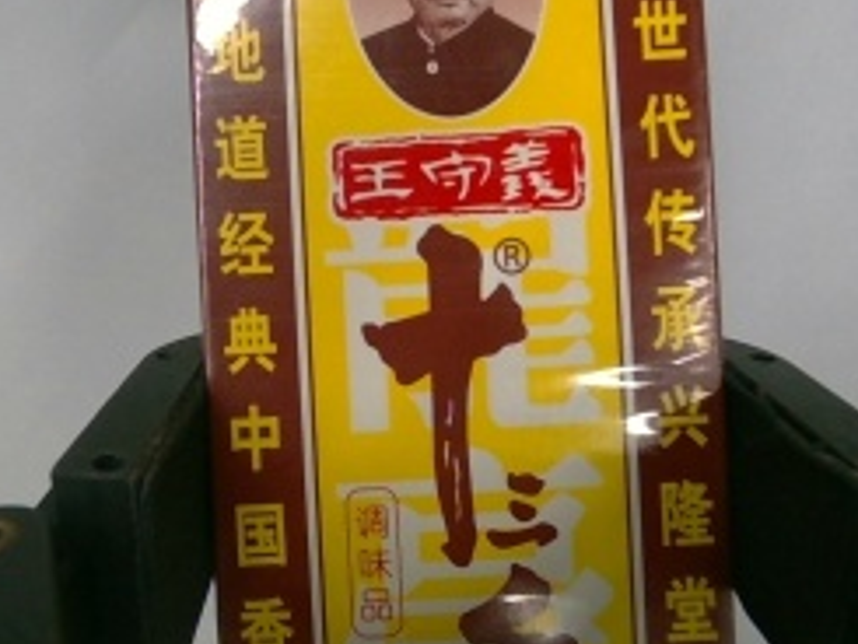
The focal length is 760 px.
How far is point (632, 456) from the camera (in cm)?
7.7
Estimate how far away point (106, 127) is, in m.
0.180
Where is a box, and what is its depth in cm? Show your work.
Position in the image: (453, 99)
Edge pixels: (208, 353), (716, 331)
Span in pixels = √((716 - 208)² + (353 - 331)²) = 508 px
Physical span ≈ 5.2 cm
Distance from the camera = focal length · physical span / span in pixels = 760 · 5.2 / 508 = 7.8 cm
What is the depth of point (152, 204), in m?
0.175
